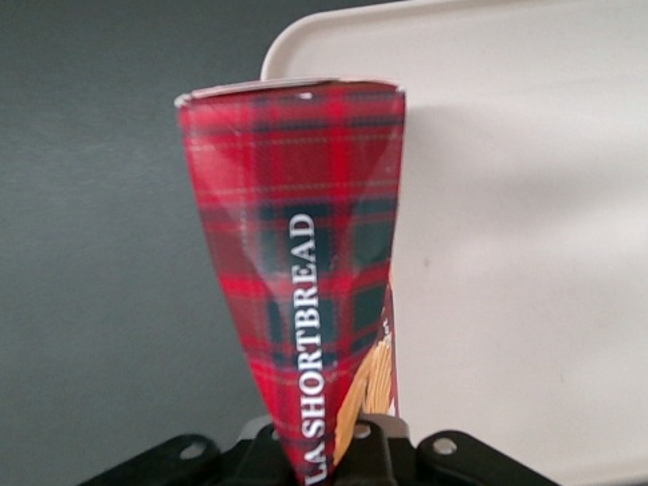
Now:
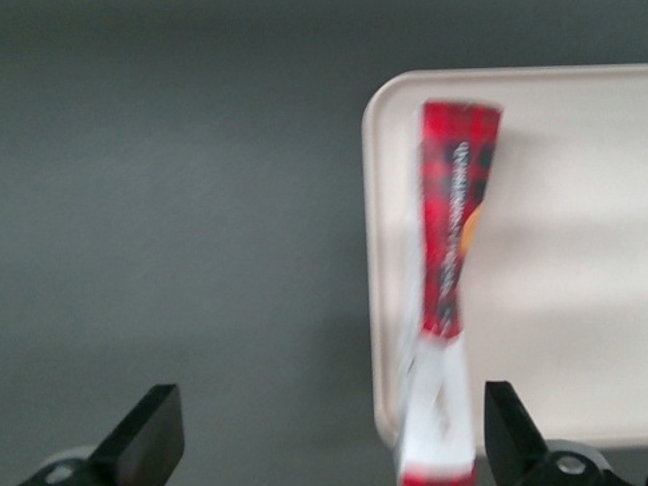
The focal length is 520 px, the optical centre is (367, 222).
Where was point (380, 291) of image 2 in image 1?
hidden
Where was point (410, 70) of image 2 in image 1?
[319, 11]
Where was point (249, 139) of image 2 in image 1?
[111, 126]
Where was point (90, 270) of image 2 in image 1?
out of view
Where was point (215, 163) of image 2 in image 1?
[71, 164]
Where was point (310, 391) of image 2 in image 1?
hidden
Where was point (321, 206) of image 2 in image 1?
hidden
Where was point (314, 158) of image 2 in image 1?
hidden
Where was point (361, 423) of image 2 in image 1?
hidden
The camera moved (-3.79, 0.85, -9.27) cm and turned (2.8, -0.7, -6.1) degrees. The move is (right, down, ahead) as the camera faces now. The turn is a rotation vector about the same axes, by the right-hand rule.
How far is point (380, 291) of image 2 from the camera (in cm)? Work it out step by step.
In image 1: hidden, so can't triangulate
Depth by eye ≈ 36.0 cm
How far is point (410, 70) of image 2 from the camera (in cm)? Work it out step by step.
In image 1: (319, 11)
Lens distortion: small
With the camera's turn undone = (319, 11) rotated by (-2.8, 0.7, 6.1) degrees = (347, 37)
Shift in x = 347 - 410 = -63 px
Pixels from centre = 347 - 367 = -20 px
Depth = (focal length × move right - pixels from centre × move ahead) / shift = (520 × (-3.79) - (-20) × (-9.27)) / (-63) = (-1970.8 - 185.4) / (-63) = -2156.2 / (-63) = 34.2 cm
